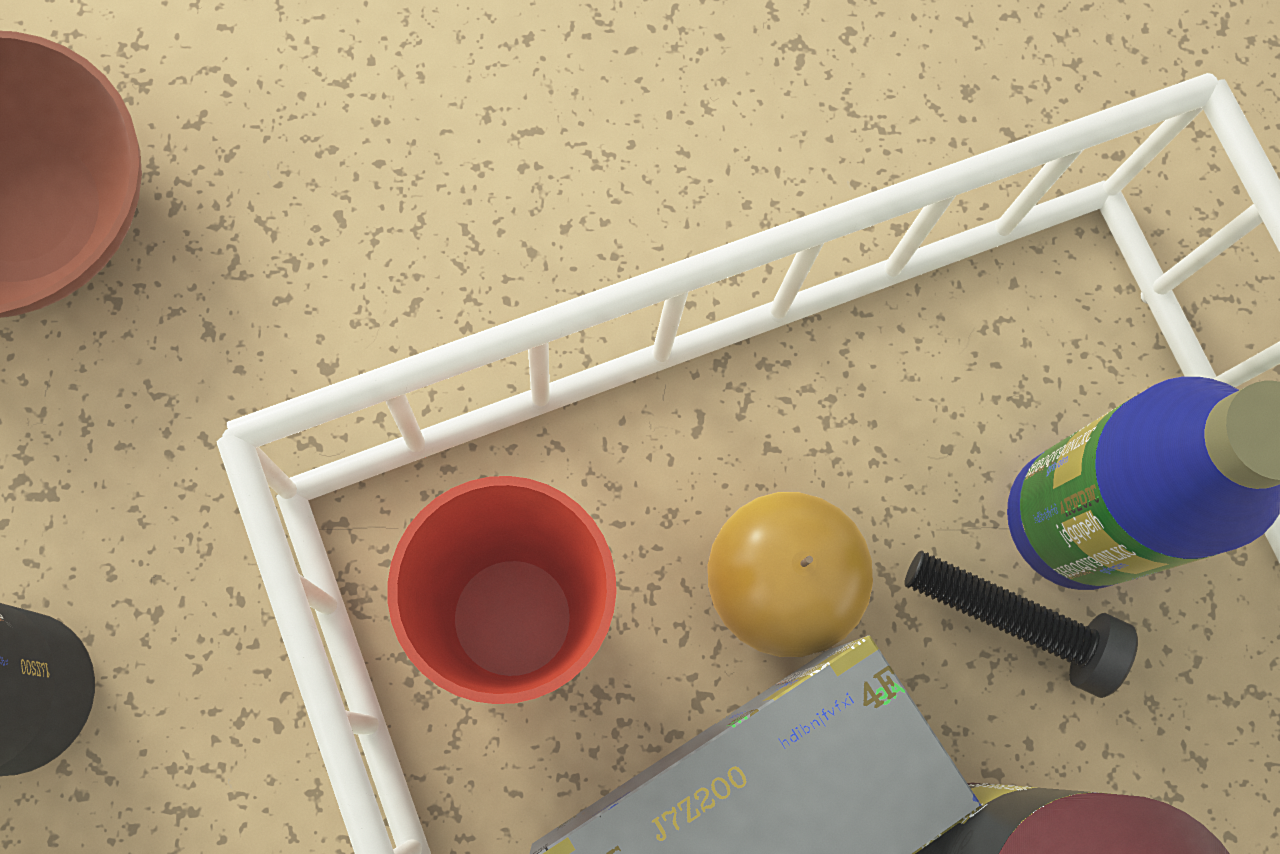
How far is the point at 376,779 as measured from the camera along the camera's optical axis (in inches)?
18.42

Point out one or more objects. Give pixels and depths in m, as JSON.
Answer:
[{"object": "bottle", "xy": [1152, 484], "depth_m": 0.408}, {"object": "cup", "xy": [501, 590], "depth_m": 0.494}]

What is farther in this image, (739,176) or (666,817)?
(739,176)

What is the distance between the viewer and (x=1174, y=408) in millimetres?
408

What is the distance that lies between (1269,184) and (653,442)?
0.791 ft

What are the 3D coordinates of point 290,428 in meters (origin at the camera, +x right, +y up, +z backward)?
(-0.110, 0.000, -0.407)

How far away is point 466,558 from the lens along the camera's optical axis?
1.538 ft

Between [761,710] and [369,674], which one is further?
[369,674]

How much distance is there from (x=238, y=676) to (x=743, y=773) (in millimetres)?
197

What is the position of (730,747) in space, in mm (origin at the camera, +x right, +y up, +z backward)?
(29, -104, -417)

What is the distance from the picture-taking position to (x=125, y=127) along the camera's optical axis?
0.497m

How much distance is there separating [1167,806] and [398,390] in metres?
0.258

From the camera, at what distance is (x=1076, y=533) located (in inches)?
18.11

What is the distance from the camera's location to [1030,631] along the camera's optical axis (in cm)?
48.7

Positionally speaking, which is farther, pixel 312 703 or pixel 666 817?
pixel 666 817

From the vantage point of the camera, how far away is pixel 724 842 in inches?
16.14

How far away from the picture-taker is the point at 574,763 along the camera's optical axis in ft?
1.588

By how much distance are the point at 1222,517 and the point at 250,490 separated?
0.989 feet
